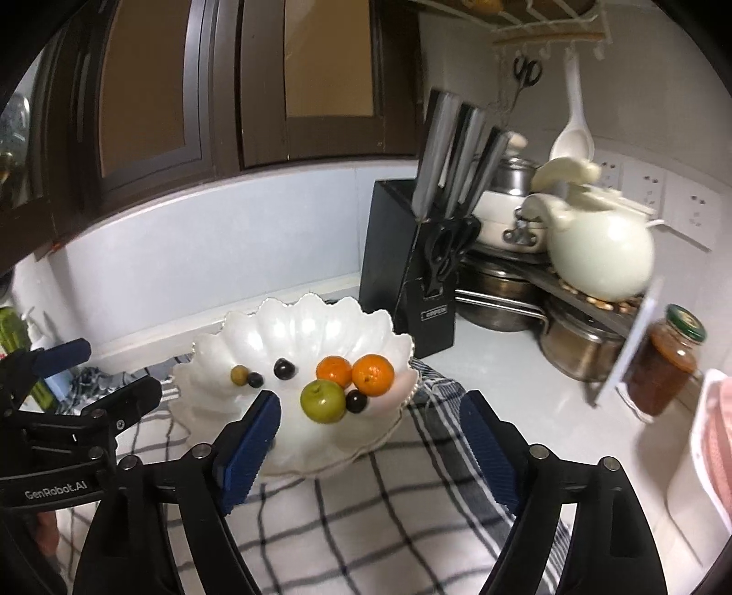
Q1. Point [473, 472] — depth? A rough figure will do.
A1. roughly 24 cm

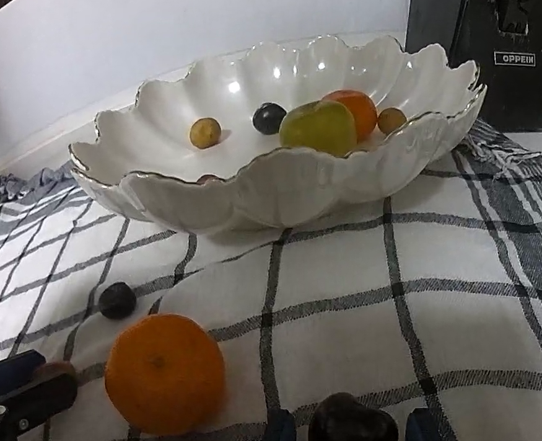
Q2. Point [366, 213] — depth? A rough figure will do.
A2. roughly 22 cm

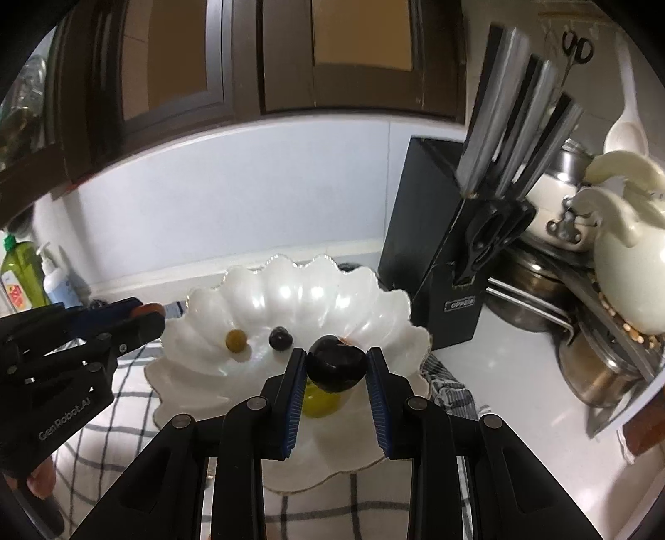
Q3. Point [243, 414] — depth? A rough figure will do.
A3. roughly 7 cm

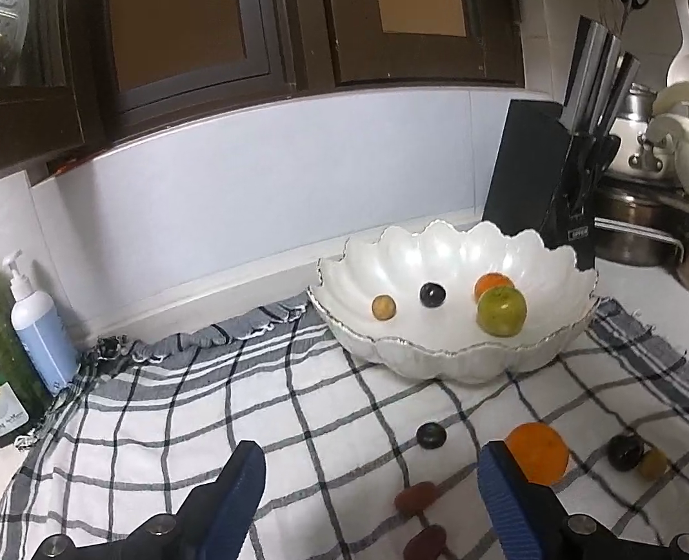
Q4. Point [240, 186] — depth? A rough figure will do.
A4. roughly 46 cm

